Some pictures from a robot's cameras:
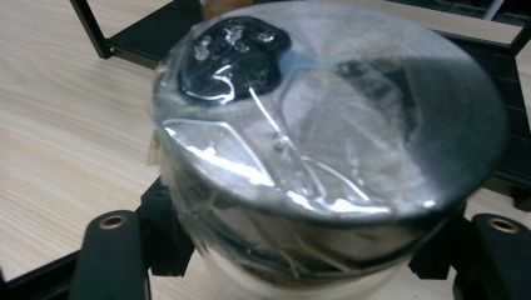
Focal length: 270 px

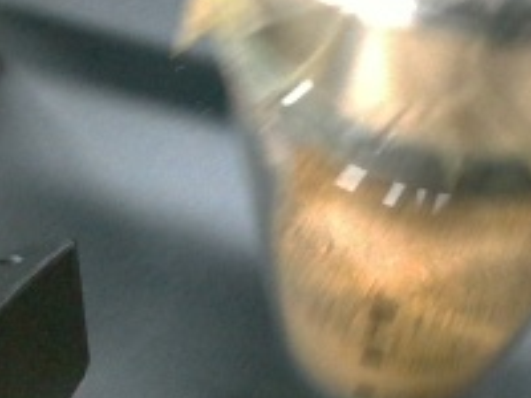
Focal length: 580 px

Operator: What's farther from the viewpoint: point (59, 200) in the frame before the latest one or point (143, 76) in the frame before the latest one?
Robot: Point (143, 76) in the frame before the latest one
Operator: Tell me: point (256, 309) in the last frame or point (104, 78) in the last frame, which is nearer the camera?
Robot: Point (256, 309) in the last frame
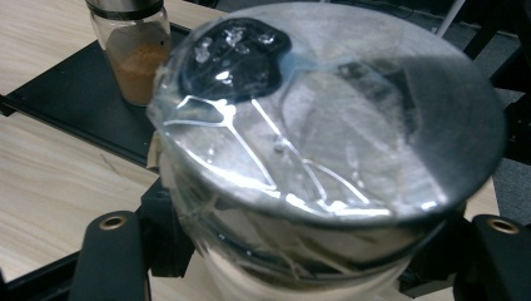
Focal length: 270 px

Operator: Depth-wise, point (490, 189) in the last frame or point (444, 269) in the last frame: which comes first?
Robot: Point (444, 269) in the last frame
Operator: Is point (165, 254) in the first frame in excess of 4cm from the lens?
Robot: Yes
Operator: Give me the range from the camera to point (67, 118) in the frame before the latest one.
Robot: Approx. 26.4cm
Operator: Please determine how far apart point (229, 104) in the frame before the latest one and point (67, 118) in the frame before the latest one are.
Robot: Approx. 7.2cm
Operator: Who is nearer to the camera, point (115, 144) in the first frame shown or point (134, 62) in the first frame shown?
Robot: Point (115, 144) in the first frame shown
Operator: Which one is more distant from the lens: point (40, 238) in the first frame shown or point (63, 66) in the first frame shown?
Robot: Point (63, 66) in the first frame shown
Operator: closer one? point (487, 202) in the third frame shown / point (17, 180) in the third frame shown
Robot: Point (17, 180) in the third frame shown
